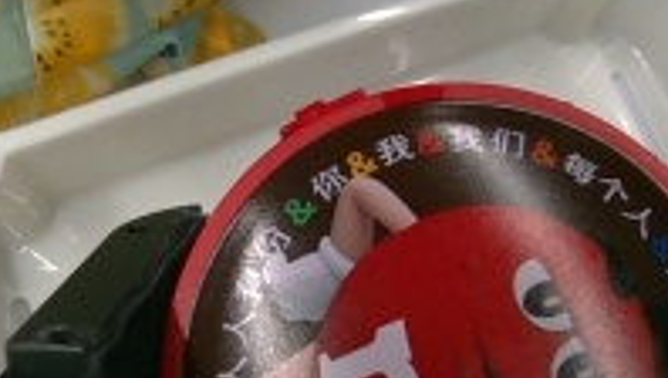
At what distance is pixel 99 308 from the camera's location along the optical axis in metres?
0.069

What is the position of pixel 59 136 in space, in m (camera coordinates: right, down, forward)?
(-0.058, -0.011, 0.159)

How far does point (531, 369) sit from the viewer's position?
0.073 m

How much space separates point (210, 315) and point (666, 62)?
0.179 meters

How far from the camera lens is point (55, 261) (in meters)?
0.188

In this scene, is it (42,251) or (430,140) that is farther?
(42,251)

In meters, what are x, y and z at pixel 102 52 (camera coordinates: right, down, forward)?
(-0.051, -0.030, 0.166)

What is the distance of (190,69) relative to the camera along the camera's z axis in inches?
6.53

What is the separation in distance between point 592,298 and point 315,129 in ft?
0.110

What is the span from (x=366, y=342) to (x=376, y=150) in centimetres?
2.0

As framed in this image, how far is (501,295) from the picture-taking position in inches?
2.93

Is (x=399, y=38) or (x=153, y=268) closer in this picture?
(x=153, y=268)

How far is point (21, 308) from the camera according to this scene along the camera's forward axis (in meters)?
0.183

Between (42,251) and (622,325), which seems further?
(42,251)

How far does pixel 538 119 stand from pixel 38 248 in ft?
0.486

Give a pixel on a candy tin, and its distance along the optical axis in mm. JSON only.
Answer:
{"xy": [463, 352], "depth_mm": 74}

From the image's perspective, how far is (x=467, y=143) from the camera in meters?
0.077

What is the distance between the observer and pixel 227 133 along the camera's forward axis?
7.60 inches
